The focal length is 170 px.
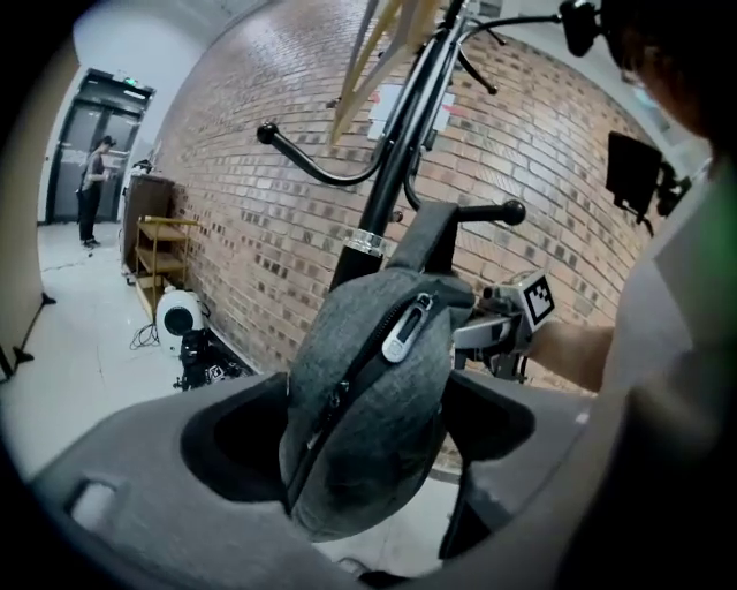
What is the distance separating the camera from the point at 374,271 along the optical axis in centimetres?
19.5

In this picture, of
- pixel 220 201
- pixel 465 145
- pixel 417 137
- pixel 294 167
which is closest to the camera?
pixel 417 137

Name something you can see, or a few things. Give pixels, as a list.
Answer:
- dark grey zippered bag [369,402]

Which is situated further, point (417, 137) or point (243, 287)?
point (243, 287)

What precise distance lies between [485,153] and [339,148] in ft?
1.78

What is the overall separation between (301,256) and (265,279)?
0.794 feet

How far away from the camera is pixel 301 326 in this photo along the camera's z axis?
2.399 ft

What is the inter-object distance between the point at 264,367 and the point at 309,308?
516 millimetres

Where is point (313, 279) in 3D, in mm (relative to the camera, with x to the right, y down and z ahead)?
(-223, -58, 677)

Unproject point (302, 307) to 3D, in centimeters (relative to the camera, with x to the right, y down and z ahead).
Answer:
(-28.6, 5.7, 71.4)

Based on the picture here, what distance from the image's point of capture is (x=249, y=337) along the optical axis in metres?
0.85

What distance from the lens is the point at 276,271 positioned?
727 mm

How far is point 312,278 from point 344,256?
1.747ft

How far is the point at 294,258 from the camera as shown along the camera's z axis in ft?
2.26

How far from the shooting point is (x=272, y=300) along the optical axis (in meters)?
0.76

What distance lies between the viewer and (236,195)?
74.7 cm

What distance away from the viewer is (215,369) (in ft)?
2.28

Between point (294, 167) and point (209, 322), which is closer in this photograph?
point (294, 167)
